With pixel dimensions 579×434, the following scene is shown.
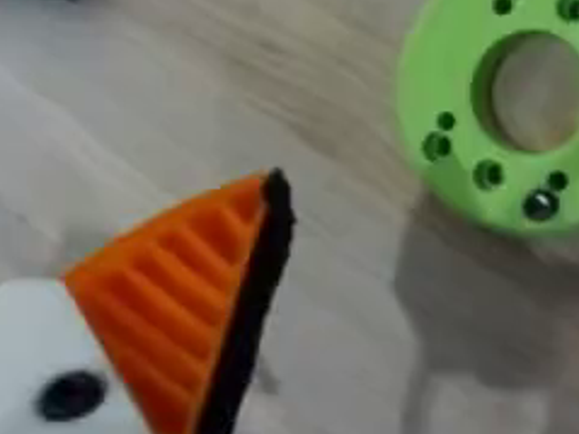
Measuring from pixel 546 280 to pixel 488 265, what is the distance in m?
0.020

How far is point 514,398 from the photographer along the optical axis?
28.9 cm

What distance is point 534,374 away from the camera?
0.285m

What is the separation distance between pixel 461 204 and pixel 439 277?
0.035m

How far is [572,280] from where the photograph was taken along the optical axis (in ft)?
0.907

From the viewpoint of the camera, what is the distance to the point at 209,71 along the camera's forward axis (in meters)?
0.334

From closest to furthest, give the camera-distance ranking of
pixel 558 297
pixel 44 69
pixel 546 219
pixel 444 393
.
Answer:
pixel 546 219
pixel 558 297
pixel 444 393
pixel 44 69

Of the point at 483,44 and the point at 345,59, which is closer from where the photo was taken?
the point at 483,44

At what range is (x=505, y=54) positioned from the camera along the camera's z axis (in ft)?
0.900

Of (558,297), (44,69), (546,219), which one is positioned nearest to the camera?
(546,219)

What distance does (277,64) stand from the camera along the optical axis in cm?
32.0

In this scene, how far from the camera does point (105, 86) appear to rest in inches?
14.01

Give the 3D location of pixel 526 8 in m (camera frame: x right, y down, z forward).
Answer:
(0.071, -0.063, 0.257)

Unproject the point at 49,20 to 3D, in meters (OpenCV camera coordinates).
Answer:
(-0.091, -0.077, 0.366)

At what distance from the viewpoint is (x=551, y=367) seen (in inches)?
11.11

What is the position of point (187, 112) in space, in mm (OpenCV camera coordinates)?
(-36, -39, 340)

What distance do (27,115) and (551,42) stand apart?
0.211 meters

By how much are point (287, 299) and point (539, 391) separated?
95mm

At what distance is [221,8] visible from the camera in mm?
329

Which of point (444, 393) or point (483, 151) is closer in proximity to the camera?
point (483, 151)

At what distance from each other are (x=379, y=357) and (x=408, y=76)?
0.099 m

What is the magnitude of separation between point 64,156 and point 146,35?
0.060 m

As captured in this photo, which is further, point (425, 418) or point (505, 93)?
point (425, 418)
